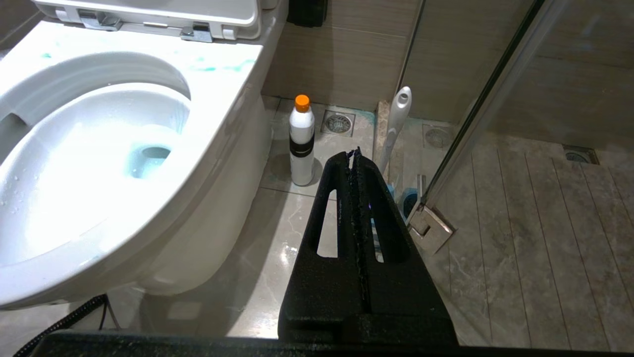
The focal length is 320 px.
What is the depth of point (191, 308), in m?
0.700
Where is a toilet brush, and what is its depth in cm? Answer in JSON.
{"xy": [396, 124], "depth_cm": 49.3}
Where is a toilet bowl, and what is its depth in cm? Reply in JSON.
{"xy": [124, 238], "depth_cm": 36.4}
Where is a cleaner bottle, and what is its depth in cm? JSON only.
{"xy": [301, 141], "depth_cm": 74.3}
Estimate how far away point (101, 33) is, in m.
0.566
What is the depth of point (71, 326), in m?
0.675
